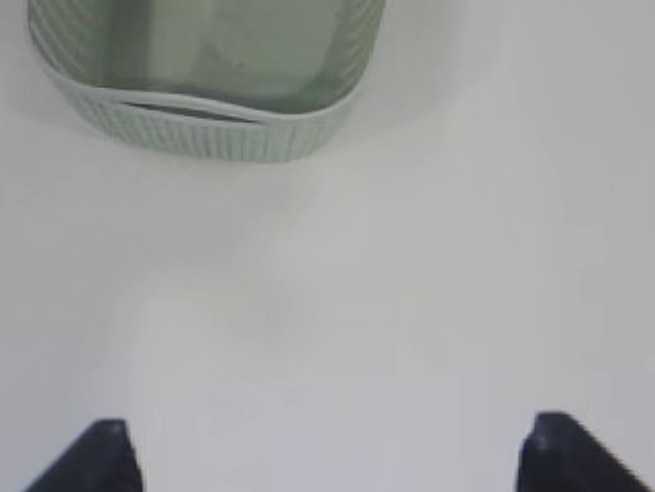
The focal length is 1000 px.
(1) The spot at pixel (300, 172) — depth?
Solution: ~505 mm
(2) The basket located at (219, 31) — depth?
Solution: ~523 mm
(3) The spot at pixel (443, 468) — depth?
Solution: ~468 mm
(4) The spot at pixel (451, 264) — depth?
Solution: ~496 mm
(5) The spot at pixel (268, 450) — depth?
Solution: ~464 mm
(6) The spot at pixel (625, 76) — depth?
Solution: ~532 mm
